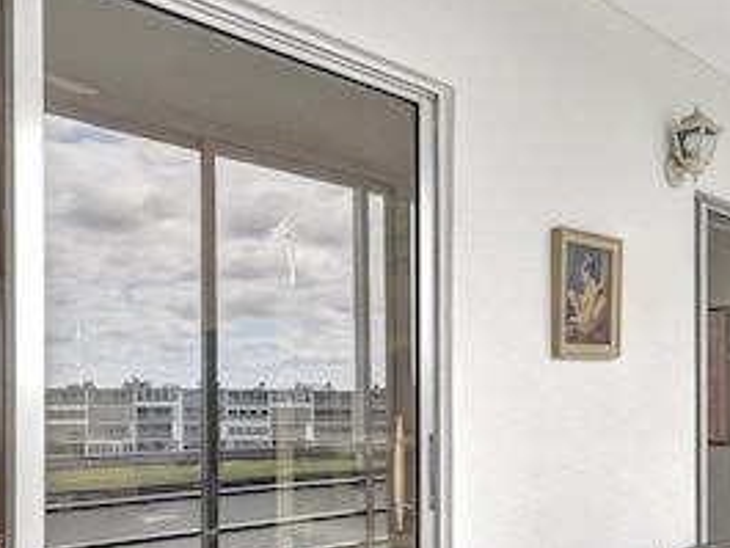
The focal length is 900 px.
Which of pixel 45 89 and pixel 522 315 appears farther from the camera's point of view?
pixel 522 315

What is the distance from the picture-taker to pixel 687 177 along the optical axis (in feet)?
11.2

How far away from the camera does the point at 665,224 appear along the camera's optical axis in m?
3.32

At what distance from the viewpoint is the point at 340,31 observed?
2.30 metres

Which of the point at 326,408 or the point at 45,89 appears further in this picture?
the point at 326,408

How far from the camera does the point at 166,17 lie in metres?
2.07

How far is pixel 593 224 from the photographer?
2.98 m

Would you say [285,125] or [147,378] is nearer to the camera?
[147,378]

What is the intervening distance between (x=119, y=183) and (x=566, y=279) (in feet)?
4.70

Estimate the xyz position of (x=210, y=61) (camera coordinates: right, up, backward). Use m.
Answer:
(-0.33, 0.46, -2.14)

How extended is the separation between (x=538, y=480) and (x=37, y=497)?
149 cm

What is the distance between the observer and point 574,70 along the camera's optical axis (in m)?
2.98

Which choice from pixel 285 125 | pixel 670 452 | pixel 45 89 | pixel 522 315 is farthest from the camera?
pixel 670 452

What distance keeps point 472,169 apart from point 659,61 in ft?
4.01

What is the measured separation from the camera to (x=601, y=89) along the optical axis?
3088 millimetres

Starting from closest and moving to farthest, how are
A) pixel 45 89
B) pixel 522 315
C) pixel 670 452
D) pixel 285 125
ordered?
pixel 45 89, pixel 285 125, pixel 522 315, pixel 670 452

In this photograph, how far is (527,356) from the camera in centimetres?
269

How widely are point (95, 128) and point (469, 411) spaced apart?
3.95 ft

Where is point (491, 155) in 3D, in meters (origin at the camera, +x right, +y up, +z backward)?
(0.38, 0.34, -2.65)

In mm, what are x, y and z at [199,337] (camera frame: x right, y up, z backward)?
(-341, -141, -1983)

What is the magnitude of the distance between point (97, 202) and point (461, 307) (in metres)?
1.03

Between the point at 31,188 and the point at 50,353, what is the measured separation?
0.30 metres

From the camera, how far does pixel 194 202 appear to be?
2.03 m
